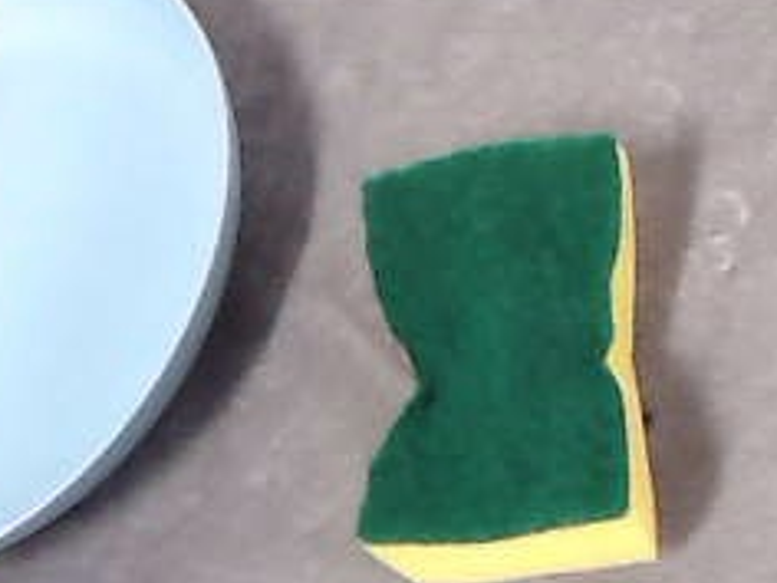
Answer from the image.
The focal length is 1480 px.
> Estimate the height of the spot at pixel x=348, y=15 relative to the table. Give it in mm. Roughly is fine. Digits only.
0
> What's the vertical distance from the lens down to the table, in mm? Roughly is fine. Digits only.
328
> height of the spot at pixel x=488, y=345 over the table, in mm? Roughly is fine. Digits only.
32
